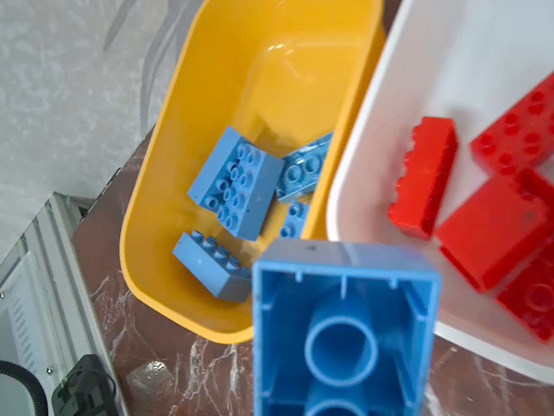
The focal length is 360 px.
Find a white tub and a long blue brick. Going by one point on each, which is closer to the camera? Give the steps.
White tub: pixel (515, 5), depth ≈ 23.3 cm
Long blue brick: pixel (206, 258), depth ≈ 27.6 cm
Compare the depths: 23.3 < 27.6
Answer: white tub
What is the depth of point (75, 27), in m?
0.360
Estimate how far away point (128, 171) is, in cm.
39.7
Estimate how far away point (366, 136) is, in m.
0.200
